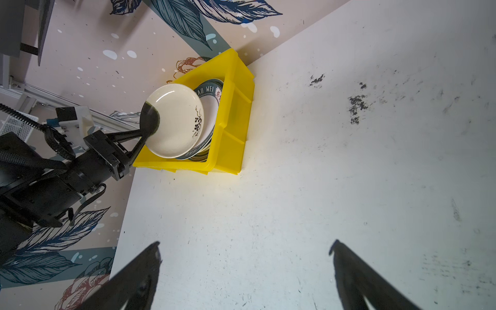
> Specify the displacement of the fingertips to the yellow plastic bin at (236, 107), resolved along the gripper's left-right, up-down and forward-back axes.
Shift 0.7 inches left, 0.1 inches up and 12.0 inches forward.
